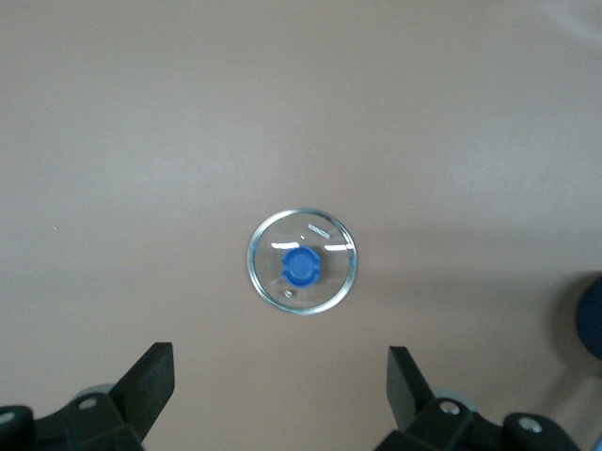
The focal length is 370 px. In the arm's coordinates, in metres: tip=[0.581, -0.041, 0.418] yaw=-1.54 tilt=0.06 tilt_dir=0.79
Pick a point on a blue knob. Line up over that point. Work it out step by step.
Blue knob: at (302, 270)
Going straight down, the gripper lands at: (307, 260)
Error right in the picture ≈ -0.006 m
Error up in the picture ≈ -0.014 m
Picture right, in the arm's axes = (cos(yaw), sin(yaw)) = (cos(-1.54), sin(-1.54)) = (0.031, -1.000)
Picture up, in the arm's axes = (-sin(yaw), cos(yaw)) = (1.000, 0.031)
Move = error right × picture right + error up × picture up = -0.006 × (0.031, -1.000) + (-0.014) × (1.000, 0.031) = (-0.014, 0.006) m
Goal = tip + move = (0.581, -0.041) + (-0.014, 0.006) = (0.567, -0.035) m
Length of the move = √((-0.014)² + 0.006²) = 0.015 m
Lined up to begin with (within 0.02 m)? 0.015 < 0.02, so yes
